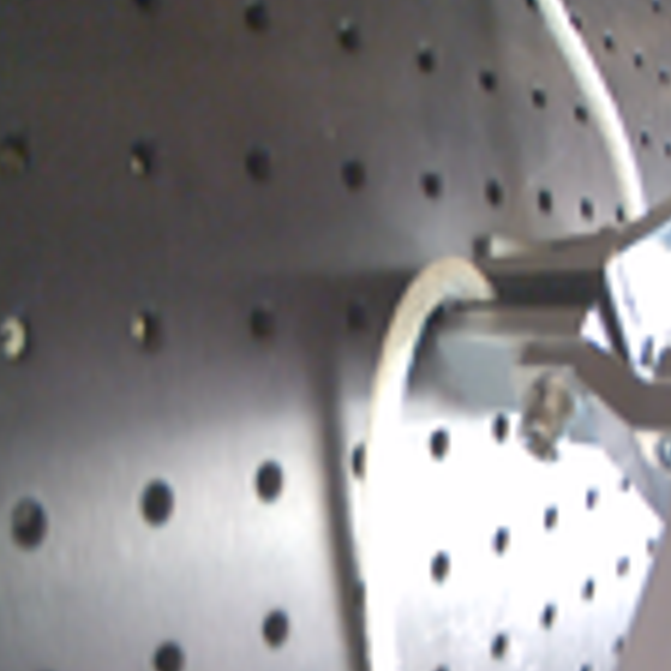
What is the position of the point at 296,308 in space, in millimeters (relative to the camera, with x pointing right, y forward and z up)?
(-8, 133, 4)

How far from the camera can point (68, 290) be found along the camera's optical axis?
0.11 m

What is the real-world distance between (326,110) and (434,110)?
0.03 meters

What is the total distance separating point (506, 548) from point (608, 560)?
60 millimetres

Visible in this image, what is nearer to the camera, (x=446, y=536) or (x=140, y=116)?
(x=140, y=116)

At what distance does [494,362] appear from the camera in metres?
0.13

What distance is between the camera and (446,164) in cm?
15.9

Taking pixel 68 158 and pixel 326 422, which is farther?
pixel 326 422

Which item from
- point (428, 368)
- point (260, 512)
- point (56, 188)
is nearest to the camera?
point (56, 188)

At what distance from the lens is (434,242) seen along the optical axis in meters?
0.16

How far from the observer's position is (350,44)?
0.15m

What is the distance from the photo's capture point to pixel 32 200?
0.10 metres

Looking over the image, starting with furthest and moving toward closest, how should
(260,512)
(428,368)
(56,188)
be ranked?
(428,368), (260,512), (56,188)

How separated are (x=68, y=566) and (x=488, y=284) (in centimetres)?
10.0

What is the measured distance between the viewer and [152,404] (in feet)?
0.38

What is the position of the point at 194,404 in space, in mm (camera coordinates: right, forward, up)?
(-27, 120, -10)

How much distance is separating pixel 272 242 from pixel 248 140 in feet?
0.06

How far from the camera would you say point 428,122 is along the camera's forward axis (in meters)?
0.16

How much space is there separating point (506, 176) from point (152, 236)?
0.10 metres

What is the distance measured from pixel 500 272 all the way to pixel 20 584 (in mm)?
111

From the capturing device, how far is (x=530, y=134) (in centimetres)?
18.0

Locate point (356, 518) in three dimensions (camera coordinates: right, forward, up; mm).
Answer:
(5, 142, -31)

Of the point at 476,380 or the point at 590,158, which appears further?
the point at 590,158
